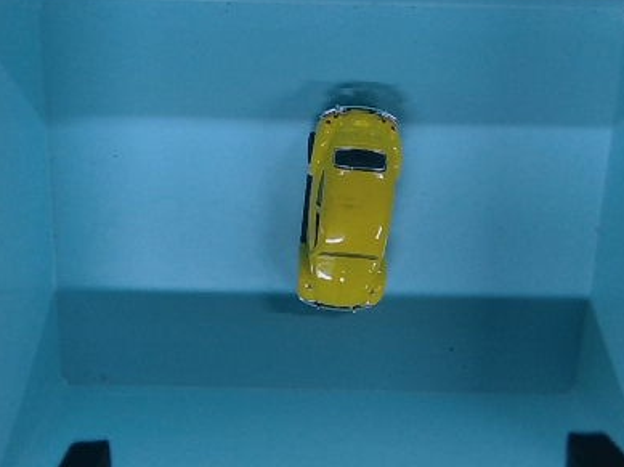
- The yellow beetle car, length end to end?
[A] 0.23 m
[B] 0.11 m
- B
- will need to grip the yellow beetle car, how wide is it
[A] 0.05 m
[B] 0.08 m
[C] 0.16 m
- A
